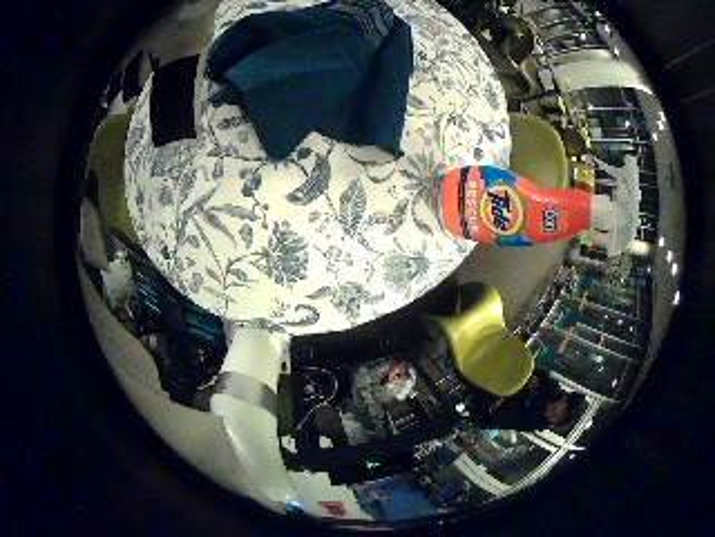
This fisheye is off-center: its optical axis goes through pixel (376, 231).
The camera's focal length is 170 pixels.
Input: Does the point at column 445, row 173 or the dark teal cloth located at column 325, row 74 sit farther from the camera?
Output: The point at column 445, row 173 is farther.
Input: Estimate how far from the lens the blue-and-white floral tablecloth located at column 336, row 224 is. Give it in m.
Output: Approximately 0.23 meters.
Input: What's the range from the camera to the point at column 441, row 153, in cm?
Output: Maybe 27 centimeters.
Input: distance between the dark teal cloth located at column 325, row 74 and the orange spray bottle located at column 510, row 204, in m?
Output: Roughly 0.26 meters.
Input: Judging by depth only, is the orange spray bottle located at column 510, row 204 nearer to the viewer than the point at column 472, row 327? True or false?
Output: True
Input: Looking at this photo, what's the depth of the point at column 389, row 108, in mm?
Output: The depth is 180 millimeters.
